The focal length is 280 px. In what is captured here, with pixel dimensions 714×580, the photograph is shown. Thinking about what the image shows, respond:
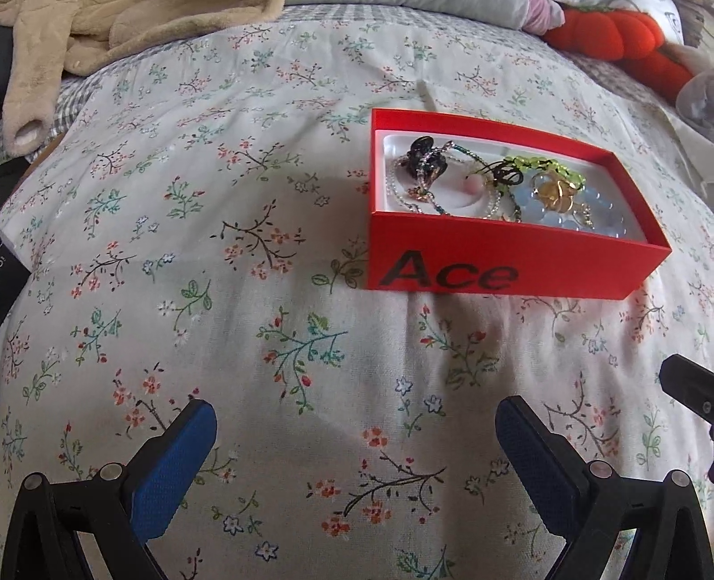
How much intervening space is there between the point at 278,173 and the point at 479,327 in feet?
0.553

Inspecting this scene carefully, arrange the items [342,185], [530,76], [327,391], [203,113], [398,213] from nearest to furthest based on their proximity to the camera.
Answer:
[398,213] < [327,391] < [342,185] < [203,113] < [530,76]

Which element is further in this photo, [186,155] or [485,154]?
[186,155]

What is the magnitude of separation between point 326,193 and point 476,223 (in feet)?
0.387

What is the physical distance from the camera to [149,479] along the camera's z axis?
6.0cm

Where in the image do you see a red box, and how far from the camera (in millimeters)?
[504,272], 154 millimeters

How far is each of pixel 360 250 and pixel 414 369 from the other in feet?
0.252

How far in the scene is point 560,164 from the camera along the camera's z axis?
6.82 inches

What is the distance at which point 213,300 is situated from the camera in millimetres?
171

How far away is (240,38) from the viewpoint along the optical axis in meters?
0.328

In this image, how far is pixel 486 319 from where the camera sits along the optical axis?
6.44 inches

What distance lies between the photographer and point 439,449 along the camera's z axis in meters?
0.137

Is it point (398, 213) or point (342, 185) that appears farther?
point (342, 185)

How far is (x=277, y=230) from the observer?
19.3 cm

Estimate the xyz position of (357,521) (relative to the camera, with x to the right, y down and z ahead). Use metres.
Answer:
(0.000, 0.094, 0.116)

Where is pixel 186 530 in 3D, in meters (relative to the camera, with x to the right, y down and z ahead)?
(-0.079, 0.105, 0.107)

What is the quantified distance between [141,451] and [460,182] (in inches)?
7.50

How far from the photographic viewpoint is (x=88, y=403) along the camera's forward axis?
0.433 feet
